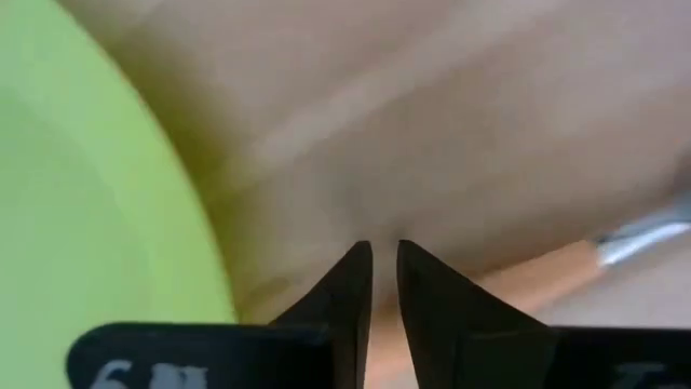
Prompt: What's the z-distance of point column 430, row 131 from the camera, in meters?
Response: around 0.102 m

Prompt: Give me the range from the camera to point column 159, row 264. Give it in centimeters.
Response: around 11.1 cm

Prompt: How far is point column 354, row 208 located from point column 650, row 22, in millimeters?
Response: around 92 mm

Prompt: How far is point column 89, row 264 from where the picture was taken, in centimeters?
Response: around 11.6 cm

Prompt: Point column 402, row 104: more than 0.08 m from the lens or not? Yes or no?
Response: yes

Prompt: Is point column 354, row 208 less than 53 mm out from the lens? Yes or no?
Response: no

